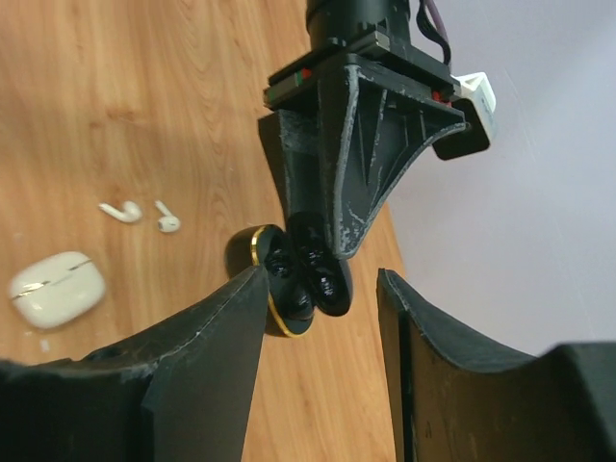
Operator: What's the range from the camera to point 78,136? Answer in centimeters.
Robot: approx. 35.9 cm
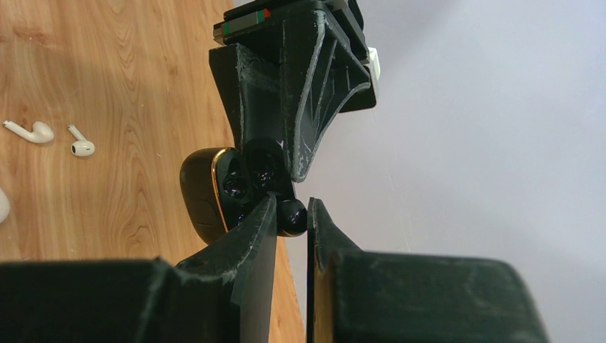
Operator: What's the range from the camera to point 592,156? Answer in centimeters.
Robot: approx. 45.4 cm
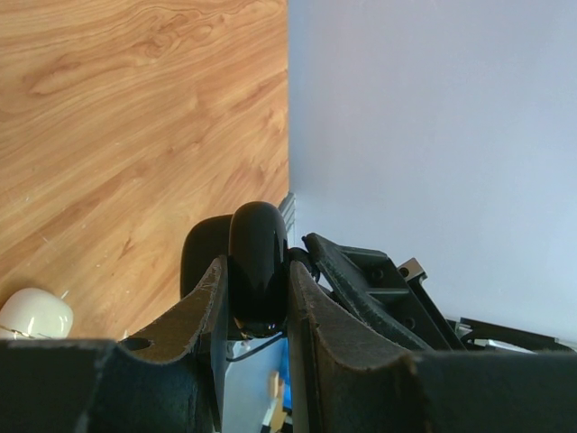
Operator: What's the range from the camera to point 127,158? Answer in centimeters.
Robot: approx. 33.5 cm
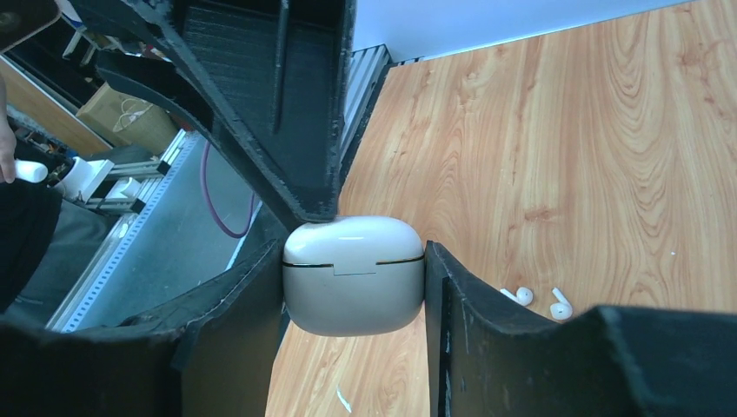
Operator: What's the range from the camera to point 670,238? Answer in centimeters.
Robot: approx. 33.6 cm
